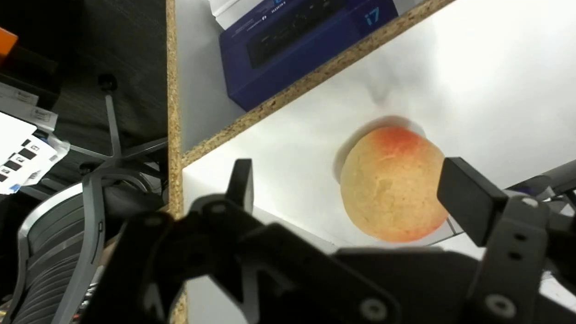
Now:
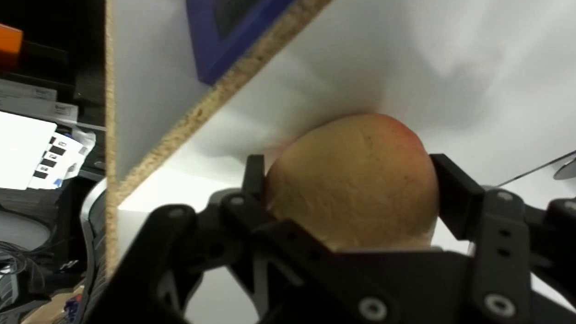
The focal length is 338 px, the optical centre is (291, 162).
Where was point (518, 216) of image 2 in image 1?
on the gripper
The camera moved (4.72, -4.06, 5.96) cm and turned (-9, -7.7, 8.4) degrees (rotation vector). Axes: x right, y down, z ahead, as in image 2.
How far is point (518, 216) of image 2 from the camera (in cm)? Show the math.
Same point in image 1: it moves with the camera, so can't triangulate
Estimated depth ≈ 10.4 cm
